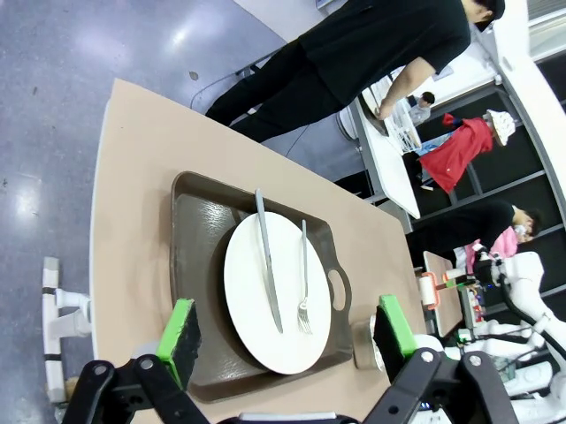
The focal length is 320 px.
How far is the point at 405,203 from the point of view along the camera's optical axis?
1507mm

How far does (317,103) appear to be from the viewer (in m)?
1.201

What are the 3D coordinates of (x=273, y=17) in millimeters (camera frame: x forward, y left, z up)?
(3073, 94, 2207)

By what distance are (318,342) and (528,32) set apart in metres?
6.144

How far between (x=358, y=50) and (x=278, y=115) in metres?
0.430

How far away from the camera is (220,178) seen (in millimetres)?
489

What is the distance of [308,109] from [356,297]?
80.2 centimetres

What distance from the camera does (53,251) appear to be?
96.5 cm

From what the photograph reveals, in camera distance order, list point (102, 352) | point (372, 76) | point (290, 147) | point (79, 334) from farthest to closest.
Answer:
point (290, 147) → point (372, 76) → point (79, 334) → point (102, 352)

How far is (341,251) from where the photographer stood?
73.4 centimetres

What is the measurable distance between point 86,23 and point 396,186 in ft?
6.191

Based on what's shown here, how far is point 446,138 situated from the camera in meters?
2.089

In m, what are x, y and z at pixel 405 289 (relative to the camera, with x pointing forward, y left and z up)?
(1.030, -0.424, -0.249)

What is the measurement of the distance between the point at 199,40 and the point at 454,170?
6.812 feet

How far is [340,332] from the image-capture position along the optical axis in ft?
1.959

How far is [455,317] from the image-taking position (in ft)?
7.417

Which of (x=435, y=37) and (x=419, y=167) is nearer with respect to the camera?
(x=435, y=37)

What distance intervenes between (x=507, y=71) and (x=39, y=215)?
638.1cm

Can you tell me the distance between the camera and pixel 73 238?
3.428ft

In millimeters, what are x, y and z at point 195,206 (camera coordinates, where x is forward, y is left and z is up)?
(425, 118, 14)

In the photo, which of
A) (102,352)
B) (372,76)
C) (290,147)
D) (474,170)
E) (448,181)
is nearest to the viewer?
(102,352)

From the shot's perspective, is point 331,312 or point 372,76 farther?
point 372,76

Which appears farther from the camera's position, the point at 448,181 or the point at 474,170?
the point at 474,170
